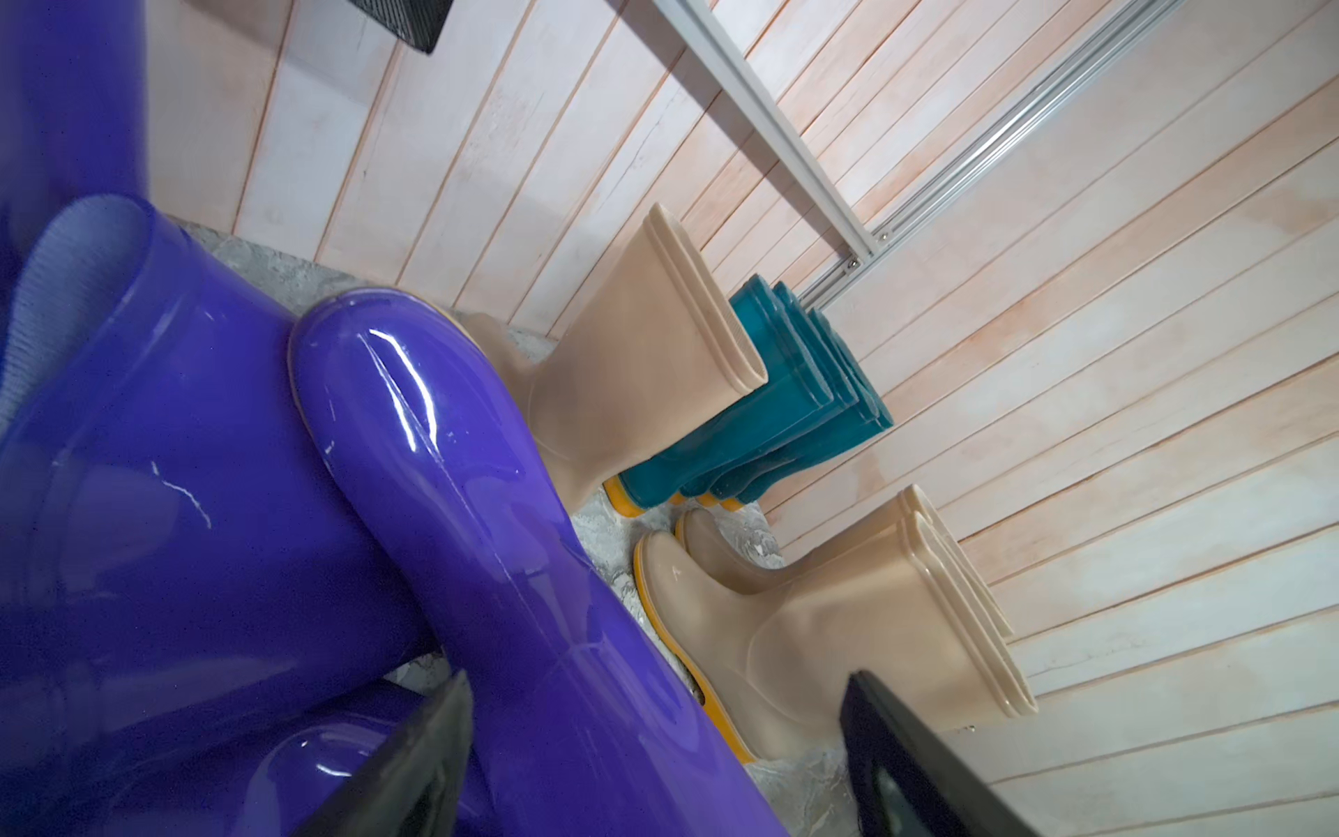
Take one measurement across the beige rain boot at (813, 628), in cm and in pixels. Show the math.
Physical span ≈ 26.9 cm
Opposite edges: (675, 653), (970, 601)
Apparent span = √((970 − 675)² + (653 − 601)²) = 300 px
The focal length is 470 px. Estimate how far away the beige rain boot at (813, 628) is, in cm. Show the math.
Depth = focal length × physical span ÷ apparent span = 470 × 26.9 ÷ 300 = 42.1 cm
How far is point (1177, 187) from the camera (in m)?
0.59
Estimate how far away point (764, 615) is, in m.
0.44
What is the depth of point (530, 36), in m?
0.41
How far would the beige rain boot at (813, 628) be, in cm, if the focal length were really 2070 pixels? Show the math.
Depth = focal length × physical span ÷ apparent span = 2070 × 26.9 ÷ 300 = 185.6 cm
